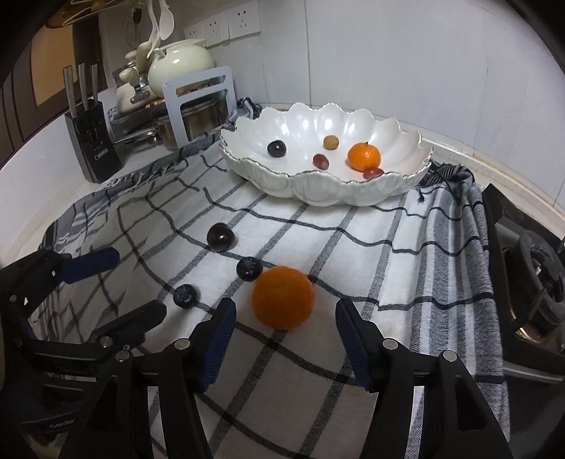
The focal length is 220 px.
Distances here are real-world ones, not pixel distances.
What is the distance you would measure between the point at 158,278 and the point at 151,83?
44.8 cm

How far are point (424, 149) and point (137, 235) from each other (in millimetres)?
390

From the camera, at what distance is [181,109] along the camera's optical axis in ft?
1.10

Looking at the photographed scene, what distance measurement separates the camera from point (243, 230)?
0.23 meters

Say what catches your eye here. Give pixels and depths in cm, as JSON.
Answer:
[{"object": "checked cloth", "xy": [353, 254], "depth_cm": 19.1}, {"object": "mandarin", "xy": [283, 297], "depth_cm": 13.5}, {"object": "scalloped white bowl", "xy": [385, 131], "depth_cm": 30.5}, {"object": "dark cherry", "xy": [221, 237], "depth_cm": 19.6}]

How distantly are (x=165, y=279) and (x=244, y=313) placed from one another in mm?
90

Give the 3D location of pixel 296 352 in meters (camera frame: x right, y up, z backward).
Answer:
(0.008, -0.077, -0.139)

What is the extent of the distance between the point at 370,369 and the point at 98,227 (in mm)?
395

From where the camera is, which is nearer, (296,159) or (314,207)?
(314,207)

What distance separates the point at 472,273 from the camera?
13.1cm

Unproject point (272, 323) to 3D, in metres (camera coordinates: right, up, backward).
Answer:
(-0.008, -0.053, -0.136)

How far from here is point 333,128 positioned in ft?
1.15

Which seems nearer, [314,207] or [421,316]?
[421,316]

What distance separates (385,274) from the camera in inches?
6.69

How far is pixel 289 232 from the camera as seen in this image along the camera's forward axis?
0.720 feet

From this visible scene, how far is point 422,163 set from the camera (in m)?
0.21

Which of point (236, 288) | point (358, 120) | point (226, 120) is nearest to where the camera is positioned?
point (236, 288)

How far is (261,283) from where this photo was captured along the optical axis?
144mm
